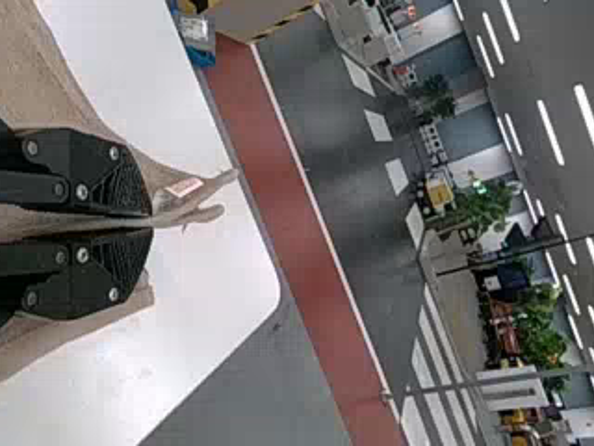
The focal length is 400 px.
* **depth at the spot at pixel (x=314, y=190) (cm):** 328
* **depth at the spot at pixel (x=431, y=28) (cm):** 1343
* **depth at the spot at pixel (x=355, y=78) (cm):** 703
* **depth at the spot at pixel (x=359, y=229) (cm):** 408
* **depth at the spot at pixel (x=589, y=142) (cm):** 569
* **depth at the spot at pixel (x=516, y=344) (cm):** 1046
